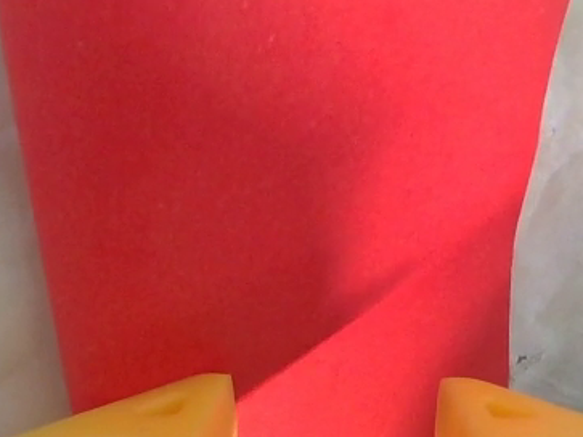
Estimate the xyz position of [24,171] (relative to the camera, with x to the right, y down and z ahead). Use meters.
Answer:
(-0.032, -0.006, 0.077)

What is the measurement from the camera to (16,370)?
0.087 meters

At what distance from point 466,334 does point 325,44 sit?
0.069m

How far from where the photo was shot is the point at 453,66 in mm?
110

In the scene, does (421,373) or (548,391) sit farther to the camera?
(548,391)

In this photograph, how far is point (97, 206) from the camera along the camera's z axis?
78 mm

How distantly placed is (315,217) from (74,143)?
0.122ft

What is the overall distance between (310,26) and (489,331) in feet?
0.269

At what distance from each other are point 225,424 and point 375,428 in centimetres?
3.8

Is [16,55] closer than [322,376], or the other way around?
[16,55]

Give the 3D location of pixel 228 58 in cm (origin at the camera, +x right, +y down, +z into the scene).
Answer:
(-0.8, -2.1, 8.2)

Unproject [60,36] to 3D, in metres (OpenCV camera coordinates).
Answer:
(-0.026, -0.021, 0.071)

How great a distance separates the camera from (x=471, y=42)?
0.111 metres

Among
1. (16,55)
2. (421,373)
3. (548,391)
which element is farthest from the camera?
(548,391)

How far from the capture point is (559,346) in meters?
0.166

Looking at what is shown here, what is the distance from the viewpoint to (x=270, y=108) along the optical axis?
8.8 centimetres

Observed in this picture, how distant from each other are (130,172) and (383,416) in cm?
6.6

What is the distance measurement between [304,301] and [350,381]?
2.0 cm

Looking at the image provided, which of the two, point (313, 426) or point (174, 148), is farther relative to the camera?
point (313, 426)

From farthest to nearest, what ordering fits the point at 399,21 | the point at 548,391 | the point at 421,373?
1. the point at 548,391
2. the point at 421,373
3. the point at 399,21

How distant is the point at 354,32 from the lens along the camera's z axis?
93mm

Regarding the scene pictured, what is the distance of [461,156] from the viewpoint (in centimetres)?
11.6

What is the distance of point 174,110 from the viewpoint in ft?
0.262
